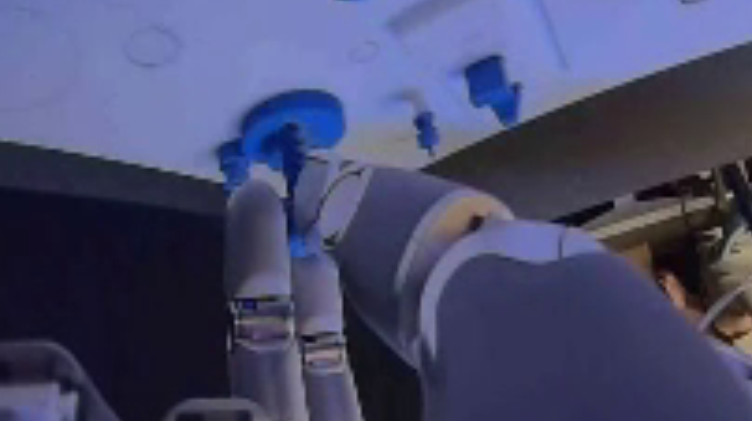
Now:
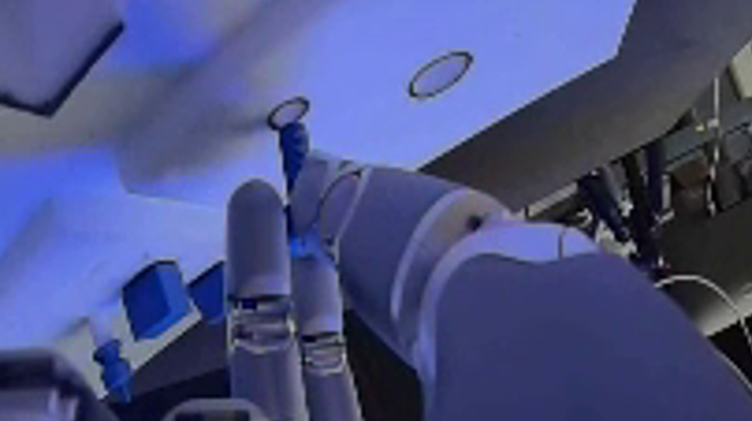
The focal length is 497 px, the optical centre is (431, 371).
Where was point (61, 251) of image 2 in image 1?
[462, 8]
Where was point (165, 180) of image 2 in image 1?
out of view
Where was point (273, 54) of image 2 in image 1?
out of view
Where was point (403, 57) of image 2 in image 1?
out of view
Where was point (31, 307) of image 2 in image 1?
[413, 46]
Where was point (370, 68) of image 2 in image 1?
out of view
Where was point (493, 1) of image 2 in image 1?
out of view
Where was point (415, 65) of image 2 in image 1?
out of view
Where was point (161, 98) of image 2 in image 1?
out of view
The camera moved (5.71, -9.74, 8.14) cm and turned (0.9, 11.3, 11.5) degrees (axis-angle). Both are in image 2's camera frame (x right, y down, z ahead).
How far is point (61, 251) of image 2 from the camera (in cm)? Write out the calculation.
In image 1: (462, 8)
Lens distortion: too large to triangulate
Depth by eye: about 12.2 cm
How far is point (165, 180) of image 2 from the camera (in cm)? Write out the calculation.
In image 1: out of view, so can't triangulate
Depth by eye: about 12.2 cm
